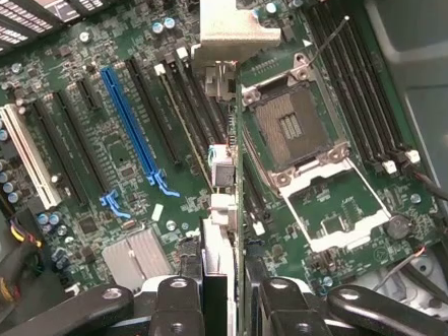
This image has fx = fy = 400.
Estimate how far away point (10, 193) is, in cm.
31.6
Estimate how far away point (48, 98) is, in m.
0.314
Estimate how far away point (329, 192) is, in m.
0.330
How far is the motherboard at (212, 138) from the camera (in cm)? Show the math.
Real span ≈ 30.7 cm
Endpoints: (37, 224), (381, 56)
Span in pixels = sqrt((381 - 37)^2 + (224 - 56)^2) = 383 px
Distance = focal length * real span / span in pixels = 400 * 30.7 / 383 = 32.1 cm
